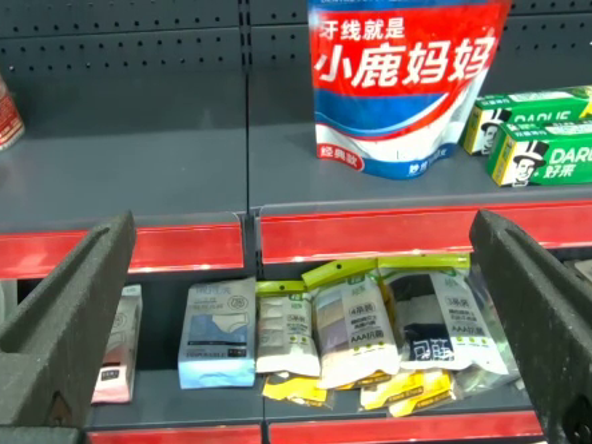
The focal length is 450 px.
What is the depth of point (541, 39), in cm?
58.4
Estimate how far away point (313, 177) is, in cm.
39.9
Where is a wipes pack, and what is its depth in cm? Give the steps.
Pixel: (217, 343)
Edge pixels: (216, 387), (217, 283)
Span in the image = sqrt((217 - 216)**2 + (387 - 283)**2) = 104 px
True span ~ 18.0 cm
Distance = focal length * true span / span in the image = 450 * 18.0 / 104 = 77.9 cm
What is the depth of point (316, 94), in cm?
36.7
